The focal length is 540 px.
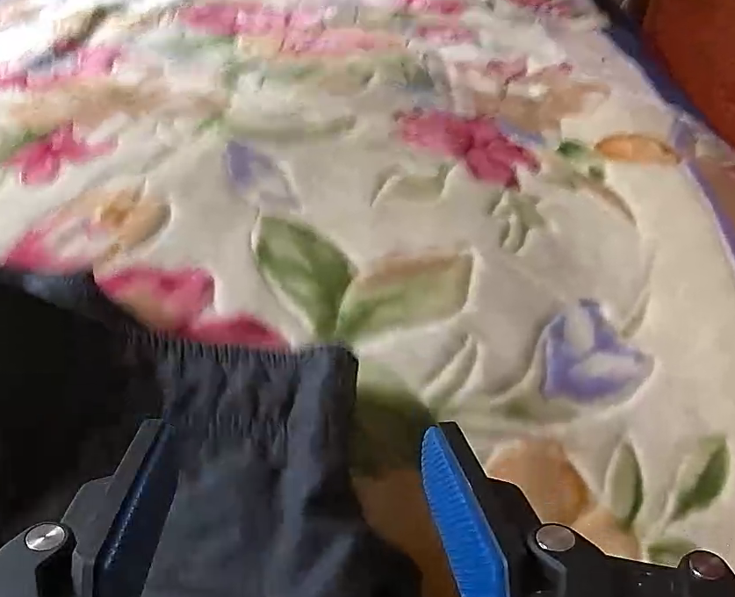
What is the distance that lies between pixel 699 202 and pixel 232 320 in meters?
0.431

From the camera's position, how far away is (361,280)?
0.345 meters

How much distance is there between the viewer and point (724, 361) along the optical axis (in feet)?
1.103

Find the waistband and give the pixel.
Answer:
(253, 380)

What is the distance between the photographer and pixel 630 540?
9.33 inches

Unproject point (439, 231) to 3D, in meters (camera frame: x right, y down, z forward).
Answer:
(0.055, -0.050, 0.406)

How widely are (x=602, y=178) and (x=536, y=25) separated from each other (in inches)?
24.09

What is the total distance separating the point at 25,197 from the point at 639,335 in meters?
0.480

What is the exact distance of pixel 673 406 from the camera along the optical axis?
314 millimetres

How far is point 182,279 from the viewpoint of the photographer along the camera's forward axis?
1.054 feet

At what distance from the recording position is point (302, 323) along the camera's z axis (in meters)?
0.309

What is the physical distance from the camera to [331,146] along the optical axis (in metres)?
0.475

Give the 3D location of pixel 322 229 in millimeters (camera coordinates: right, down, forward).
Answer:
(-31, -49, 382)

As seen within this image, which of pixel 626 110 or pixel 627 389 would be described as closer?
pixel 627 389

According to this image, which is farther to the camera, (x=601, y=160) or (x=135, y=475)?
(x=601, y=160)

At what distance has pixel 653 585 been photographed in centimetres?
6.7

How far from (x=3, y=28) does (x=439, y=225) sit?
812 mm

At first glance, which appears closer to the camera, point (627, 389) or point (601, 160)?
point (627, 389)
